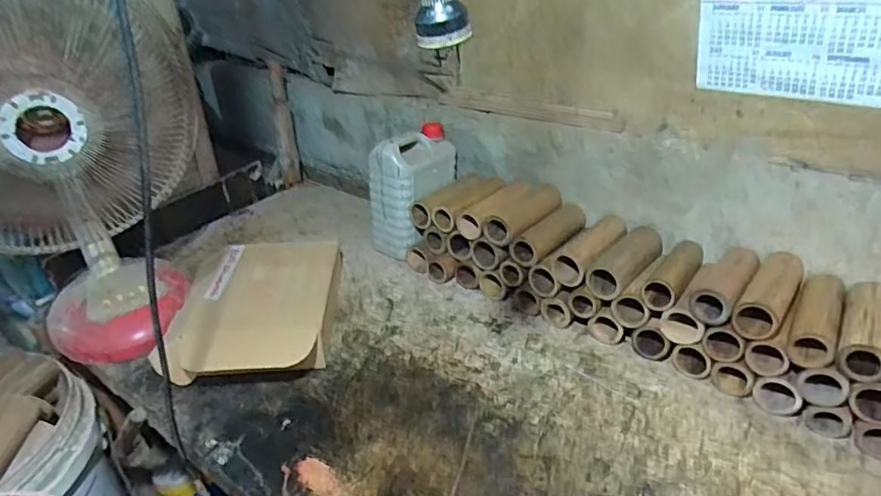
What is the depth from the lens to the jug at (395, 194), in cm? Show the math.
Edge pixels: (404, 133), (404, 259)
True span across the line of sight: about 25.2 cm
Span in the image = 259 - 133 = 126 px
Focal length: about 560 px
Distance = focal length * true span / span in the image = 560 * 25.2 / 126 = 112.0 cm
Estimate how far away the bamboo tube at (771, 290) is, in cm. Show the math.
Edge pixels: (789, 252), (747, 339)
True span across the line of sight: about 13.5 cm
Span in the image = sqrt((789 - 747)^2 + (339 - 252)^2) = 97 px
Distance = focal length * true span / span in the image = 560 * 13.5 / 97 = 77.9 cm
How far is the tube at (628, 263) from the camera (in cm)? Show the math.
Edge pixels: (592, 294), (656, 231)
True span across the line of sight: about 14.5 cm
Span in the image = sqrt((656 - 592)^2 + (294 - 231)^2) = 90 px
Distance = focal length * true span / span in the image = 560 * 14.5 / 90 = 90.2 cm
